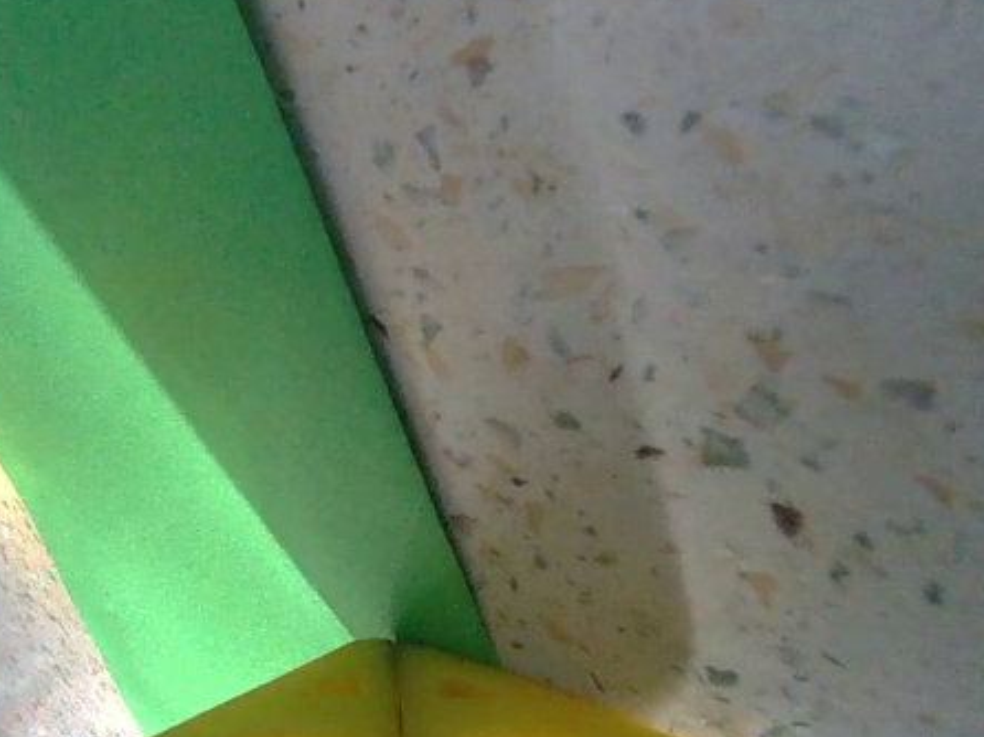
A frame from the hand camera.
Q: Q: how far are the fingertips from the green sheet at pixel (x=1, y=9)?
A: 0.04 m
B: 0.02 m
C: 0.08 m
D: 0.17 m
A: C
